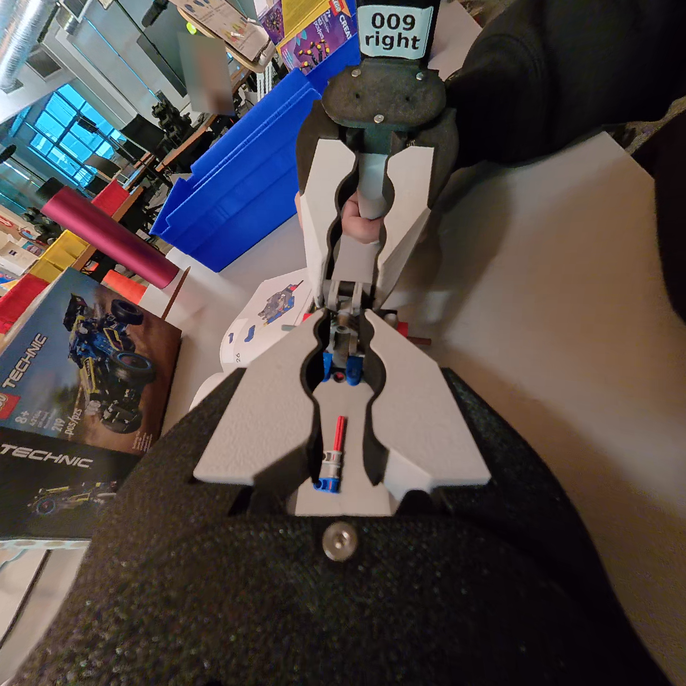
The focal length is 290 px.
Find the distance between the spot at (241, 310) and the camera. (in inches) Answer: Approximately 14.3 in.
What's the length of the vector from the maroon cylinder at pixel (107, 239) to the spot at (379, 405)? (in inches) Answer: Approximately 24.7 in.
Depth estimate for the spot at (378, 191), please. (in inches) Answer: Approximately 7.8 in.
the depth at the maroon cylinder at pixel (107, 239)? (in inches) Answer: Approximately 19.8 in.
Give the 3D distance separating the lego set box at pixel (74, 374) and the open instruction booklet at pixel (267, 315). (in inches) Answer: Approximately 7.3 in.
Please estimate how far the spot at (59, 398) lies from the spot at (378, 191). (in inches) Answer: Approximately 12.5 in.
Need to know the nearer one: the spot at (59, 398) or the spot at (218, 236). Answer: The spot at (59, 398).
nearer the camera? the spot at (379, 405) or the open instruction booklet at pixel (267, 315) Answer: The spot at (379, 405).
